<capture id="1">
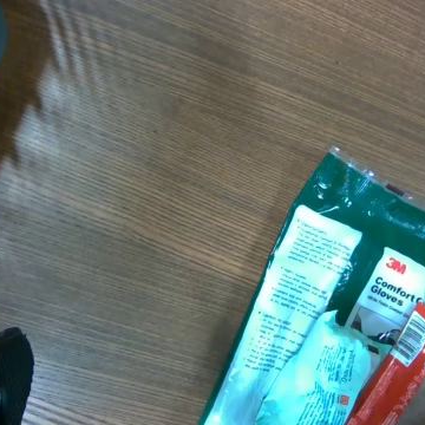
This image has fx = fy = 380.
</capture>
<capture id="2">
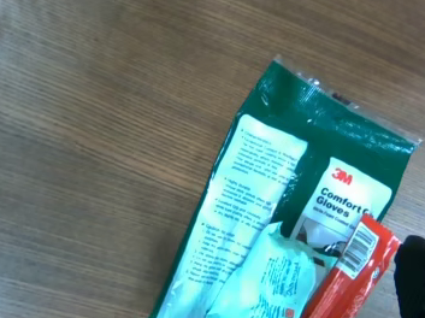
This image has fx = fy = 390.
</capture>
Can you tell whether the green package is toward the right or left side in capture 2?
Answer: right
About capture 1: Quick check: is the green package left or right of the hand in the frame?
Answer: right
